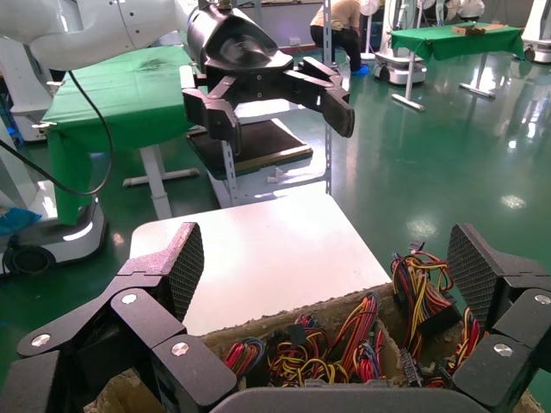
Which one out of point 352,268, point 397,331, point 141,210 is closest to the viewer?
point 397,331

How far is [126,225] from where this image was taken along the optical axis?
7.707 feet

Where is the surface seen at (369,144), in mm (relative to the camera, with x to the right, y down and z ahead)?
(702, -463, 2752)

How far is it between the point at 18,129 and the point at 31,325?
7.435 ft

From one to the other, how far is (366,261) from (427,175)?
1.621 meters

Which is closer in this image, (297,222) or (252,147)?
(297,222)

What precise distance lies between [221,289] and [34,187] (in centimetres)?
166.7

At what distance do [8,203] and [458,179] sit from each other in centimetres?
241.6

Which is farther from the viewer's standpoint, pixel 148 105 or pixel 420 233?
pixel 420 233

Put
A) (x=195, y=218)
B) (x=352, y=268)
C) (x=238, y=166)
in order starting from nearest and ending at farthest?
1. (x=352, y=268)
2. (x=195, y=218)
3. (x=238, y=166)

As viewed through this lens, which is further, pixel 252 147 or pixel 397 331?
pixel 252 147

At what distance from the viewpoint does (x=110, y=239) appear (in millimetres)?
2247

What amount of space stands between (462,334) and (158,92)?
1.445 m

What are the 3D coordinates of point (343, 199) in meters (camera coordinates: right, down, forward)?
(0.392, -0.042, 2.147)

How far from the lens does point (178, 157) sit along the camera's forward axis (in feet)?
9.925

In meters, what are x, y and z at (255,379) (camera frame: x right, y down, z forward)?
(-0.022, 0.189, 0.409)

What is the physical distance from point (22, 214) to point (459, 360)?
6.614 feet

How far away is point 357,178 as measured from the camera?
234.4cm

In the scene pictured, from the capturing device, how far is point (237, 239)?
1021 mm

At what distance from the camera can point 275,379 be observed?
407 millimetres

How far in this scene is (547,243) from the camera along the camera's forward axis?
1.705 m

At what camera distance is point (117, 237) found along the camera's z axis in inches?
88.70

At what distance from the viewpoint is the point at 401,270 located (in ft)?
1.487
